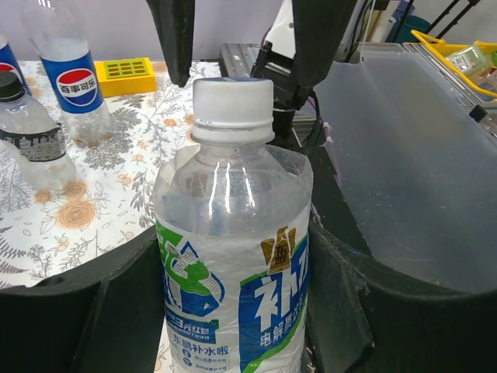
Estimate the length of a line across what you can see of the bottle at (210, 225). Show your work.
Real size ≈ 5.6 cm
Edge pixels: (157, 225), (307, 225)
Size in pixels = 307 - 157 = 150 px
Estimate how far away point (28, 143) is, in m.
0.329
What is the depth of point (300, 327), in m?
0.127
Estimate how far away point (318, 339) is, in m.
0.116
